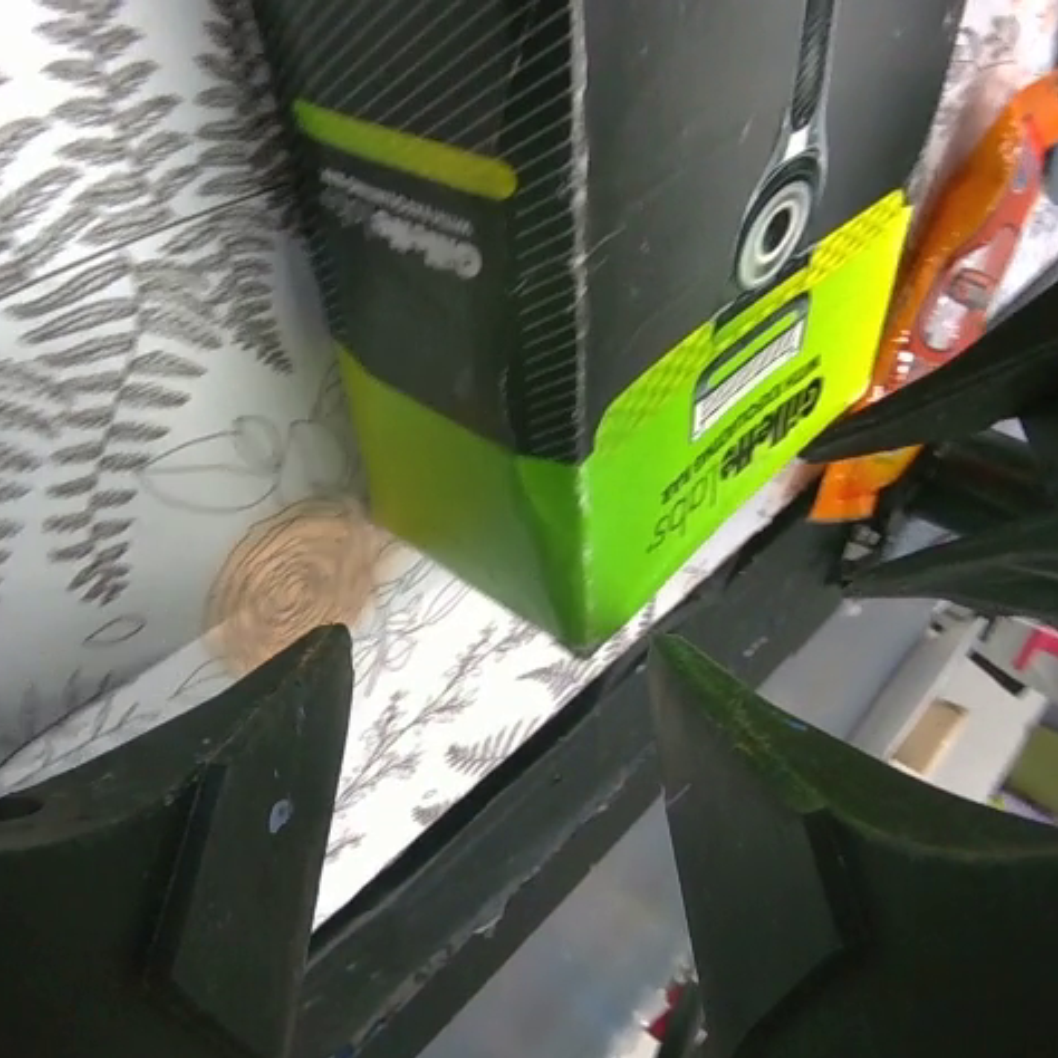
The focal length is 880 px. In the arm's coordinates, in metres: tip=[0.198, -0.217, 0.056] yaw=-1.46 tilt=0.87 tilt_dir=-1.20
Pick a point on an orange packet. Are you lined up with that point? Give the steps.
Orange packet: pixel (965, 246)
Spot straight below the gripper: (341, 550)
Error right in the image ≈ 0.273 m
Error up in the image ≈ -0.008 m (as if seen from straight overhead; perspective puts the point's pixel above the landing spot)
Image right, in the arm's axes = (cos(yaw), sin(yaw)) = (cos(-1.46), sin(-1.46)) = (0.111, -0.994)
Image up, in the arm's axes = (-sin(yaw), cos(yaw)) = (0.994, 0.111)
Move = error right × image right + error up × image up = 0.273 × (0.111, -0.994) + (-0.008) × (0.994, 0.111) = (0.022, -0.272) m
Goal = tip + move = (0.198, -0.217) + (0.022, -0.272) = (0.220, -0.489) m
Length of the move = √(0.022² + (-0.272)²) = 0.273 m
Lined up (within 0.02 m)? 0.273 ≥ 0.02, so no
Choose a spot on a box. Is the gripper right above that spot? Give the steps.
Box: pixel (603, 224)
Spot straight below the gripper: (341, 550)
Error right in the image ≈ 0.002 m
Error up in the image ≈ 0.074 m
Image right, in the arm's axes = (cos(yaw), sin(yaw)) = (cos(-1.46), sin(-1.46)) = (0.111, -0.994)
Image up, in the arm's axes = (-sin(yaw), cos(yaw)) = (0.994, 0.111)
Move = error right × image right + error up × image up = 0.002 × (0.111, -0.994) + 0.074 × (0.994, 0.111) = (0.074, 0.006) m
Goal = tip + move = (0.198, -0.217) + (0.074, 0.006) = (0.272, -0.211) m
Length of the move = √(0.074² + 0.006²) = 0.074 m
Lined up (within 0.02 m)? 0.074 ≥ 0.02, so no
